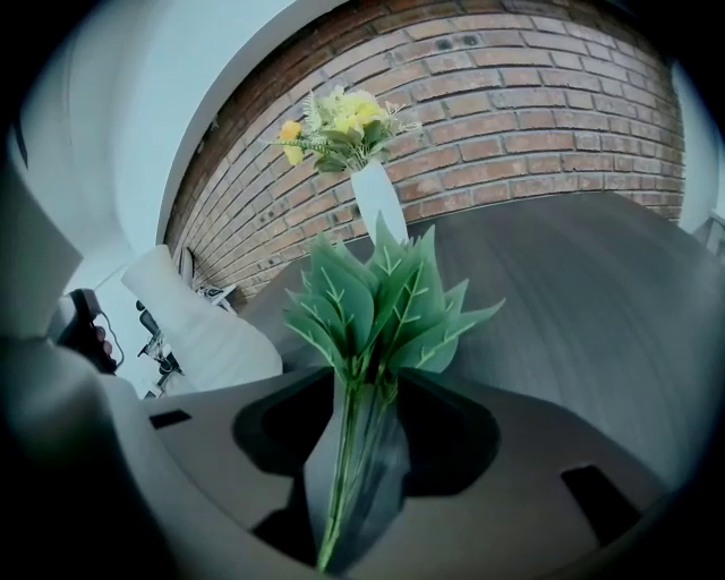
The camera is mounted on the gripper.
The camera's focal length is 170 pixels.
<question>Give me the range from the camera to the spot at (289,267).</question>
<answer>64.0 cm</answer>
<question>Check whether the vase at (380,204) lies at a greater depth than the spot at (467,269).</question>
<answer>yes</answer>
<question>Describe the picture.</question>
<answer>A fisheye view from a gripper shows a bunch of green artificial leaves in front of a dark table, with a white vase of yellow and orange flowers on it and a brick wall behind.</answer>
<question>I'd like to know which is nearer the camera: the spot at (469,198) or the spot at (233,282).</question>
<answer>the spot at (469,198)</answer>
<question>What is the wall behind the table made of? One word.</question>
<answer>Brick</answer>
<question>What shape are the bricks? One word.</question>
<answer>Rectangular</answer>
